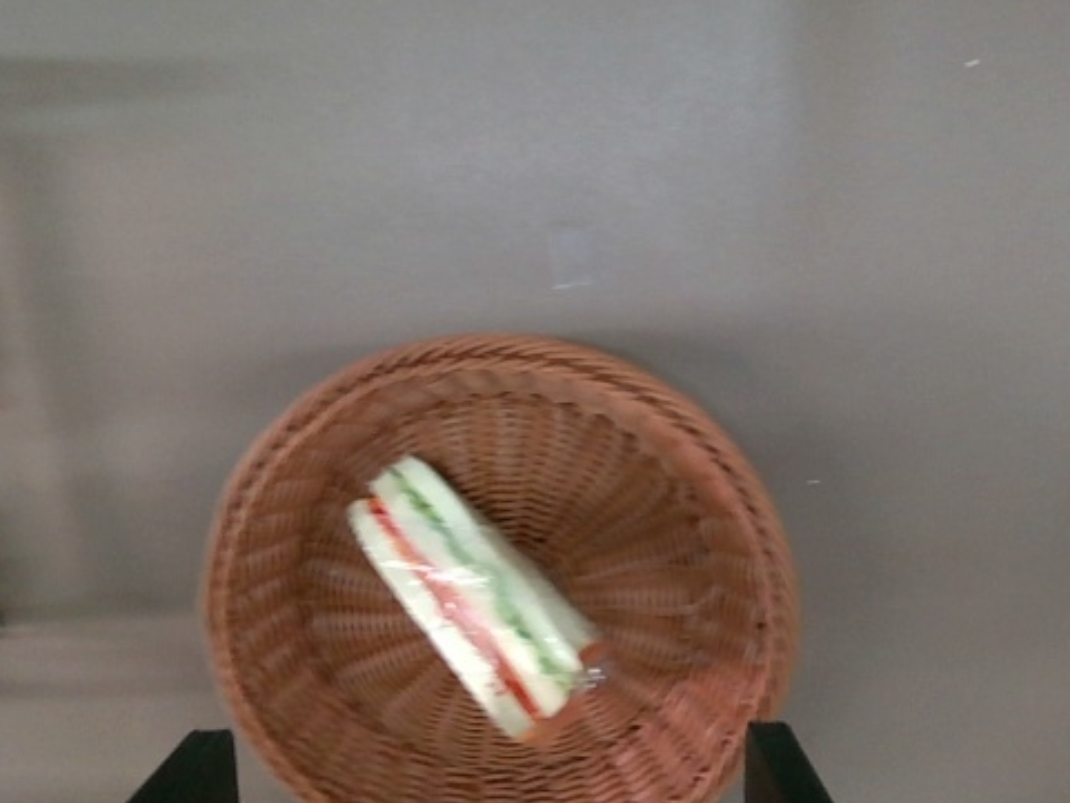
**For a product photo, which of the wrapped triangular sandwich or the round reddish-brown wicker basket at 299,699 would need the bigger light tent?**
The round reddish-brown wicker basket.

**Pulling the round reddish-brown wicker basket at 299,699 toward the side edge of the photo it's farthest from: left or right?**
Right.

